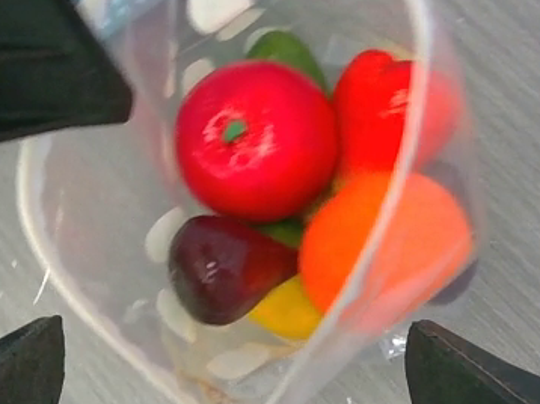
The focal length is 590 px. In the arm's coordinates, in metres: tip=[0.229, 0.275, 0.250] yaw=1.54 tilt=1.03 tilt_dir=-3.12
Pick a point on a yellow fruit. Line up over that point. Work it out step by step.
Yellow fruit: at (287, 312)
Where the gripper would land: (274, 343)
Gap right in the picture: about 0.011 m
Gap up in the picture: about 0.013 m
Picture right, in the arm's axes = (cos(yaw), sin(yaw)) = (cos(1.54), sin(1.54)) = (0.031, 1.000)
Picture up, in the arm's axes = (-sin(yaw), cos(yaw)) = (-1.000, 0.031)
Move = gap right * picture right + gap up * picture up = 0.011 * (0.031, 1.000) + 0.013 * (-1.000, 0.031) = (-0.013, 0.011) m
New position = tip + move = (0.229, 0.275) + (-0.013, 0.011) = (0.216, 0.286) m
Length of the move = sqrt((-0.013)^2 + 0.011^2) = 0.017 m
Lined up to begin with (within 0.02 m)? 0.017 < 0.02, so yes
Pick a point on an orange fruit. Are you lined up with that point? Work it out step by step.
Orange fruit: at (424, 247)
Where the gripper would land: (274, 343)
Gap right in the picture: about 0.067 m
Gap up in the picture: about 0.036 m
Picture right, in the arm's axes = (cos(yaw), sin(yaw)) = (cos(1.54), sin(1.54)) = (0.031, 1.000)
Picture up, in the arm's axes = (-sin(yaw), cos(yaw)) = (-1.000, 0.031)
Move = gap right * picture right + gap up * picture up = 0.067 * (0.031, 1.000) + 0.036 * (-1.000, 0.031) = (-0.034, 0.068) m
New position = tip + move = (0.229, 0.275) + (-0.034, 0.068) = (0.195, 0.343) m
Length of the move = sqrt((-0.034)^2 + 0.068^2) = 0.076 m
Lined up (within 0.02 m)? 0.076 >= 0.02, so no
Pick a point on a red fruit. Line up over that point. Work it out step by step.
Red fruit: at (257, 139)
Where the gripper would land: (274, 343)
Gap right in the picture: about -0.001 m
Gap up in the picture: about 0.085 m
Picture right, in the arm's axes = (cos(yaw), sin(yaw)) = (cos(1.54), sin(1.54)) = (0.031, 1.000)
Picture up, in the arm's axes = (-sin(yaw), cos(yaw)) = (-1.000, 0.031)
Move = gap right * picture right + gap up * picture up = -0.001 * (0.031, 1.000) + 0.085 * (-1.000, 0.031) = (-0.085, 0.002) m
New position = tip + move = (0.229, 0.275) + (-0.085, 0.002) = (0.144, 0.277) m
Length of the move = sqrt((-0.085)^2 + 0.002^2) = 0.085 m
Lined up to begin with (within 0.02 m)? 0.085 >= 0.02, so no
